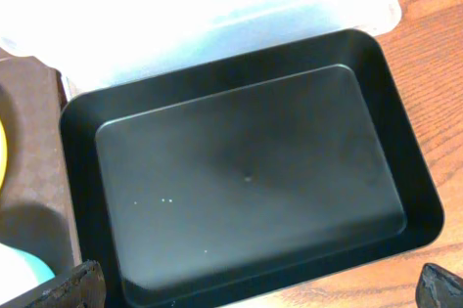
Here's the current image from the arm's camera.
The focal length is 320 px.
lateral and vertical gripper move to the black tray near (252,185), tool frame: left 5 mm / down 54 mm
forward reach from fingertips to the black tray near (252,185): 180 mm
